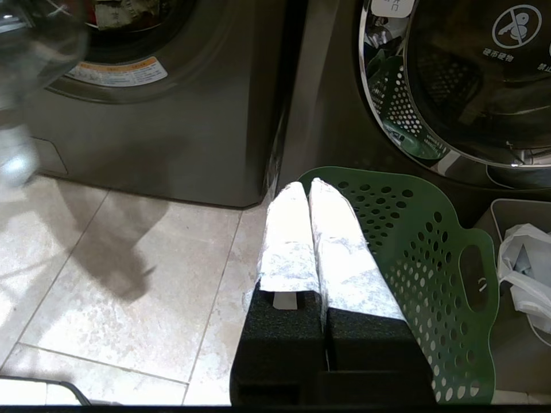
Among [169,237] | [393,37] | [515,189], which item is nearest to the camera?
[393,37]

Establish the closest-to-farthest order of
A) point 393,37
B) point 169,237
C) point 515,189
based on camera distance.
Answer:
point 393,37, point 515,189, point 169,237

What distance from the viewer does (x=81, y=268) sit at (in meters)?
0.807

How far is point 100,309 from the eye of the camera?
759 mm

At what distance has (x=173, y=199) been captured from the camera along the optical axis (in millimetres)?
939

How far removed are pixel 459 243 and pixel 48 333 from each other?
772mm

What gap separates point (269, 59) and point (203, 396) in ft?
2.010

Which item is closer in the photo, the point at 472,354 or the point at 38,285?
the point at 472,354

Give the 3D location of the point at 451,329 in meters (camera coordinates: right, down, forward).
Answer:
(0.283, 0.198, 0.593)

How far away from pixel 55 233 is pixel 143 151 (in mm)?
288

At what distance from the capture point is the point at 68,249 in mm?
830

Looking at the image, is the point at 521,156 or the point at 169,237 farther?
the point at 169,237

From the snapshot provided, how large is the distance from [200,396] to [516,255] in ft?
1.955

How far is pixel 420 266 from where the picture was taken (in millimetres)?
696

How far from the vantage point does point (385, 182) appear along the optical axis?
25.88 inches

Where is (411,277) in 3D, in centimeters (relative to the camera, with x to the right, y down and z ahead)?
(26.5, 13.9, 72.3)

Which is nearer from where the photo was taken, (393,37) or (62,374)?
(393,37)

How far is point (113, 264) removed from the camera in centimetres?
82.2

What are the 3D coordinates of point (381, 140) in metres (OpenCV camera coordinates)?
(0.185, -0.115, 0.650)

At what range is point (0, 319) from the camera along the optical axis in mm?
725

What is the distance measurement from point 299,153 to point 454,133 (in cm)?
27.6

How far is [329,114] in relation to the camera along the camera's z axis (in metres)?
0.636

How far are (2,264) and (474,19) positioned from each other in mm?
971
